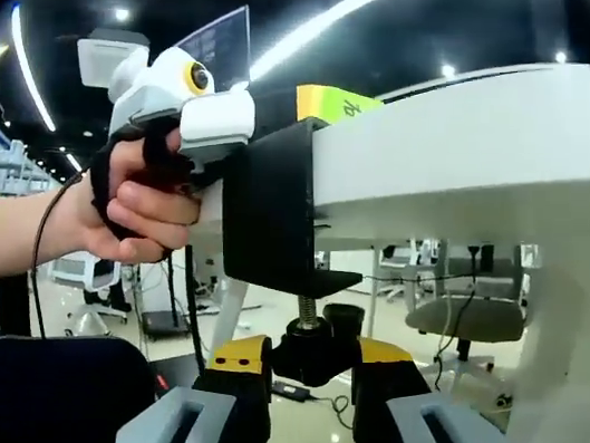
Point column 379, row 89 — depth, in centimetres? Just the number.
291.6
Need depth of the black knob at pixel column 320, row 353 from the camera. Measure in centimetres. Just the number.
8.9
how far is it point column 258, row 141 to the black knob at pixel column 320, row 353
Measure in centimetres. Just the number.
9.0
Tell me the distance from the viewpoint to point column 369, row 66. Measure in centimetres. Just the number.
250.8
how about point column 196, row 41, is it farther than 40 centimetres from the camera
Yep
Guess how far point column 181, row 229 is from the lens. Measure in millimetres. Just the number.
145
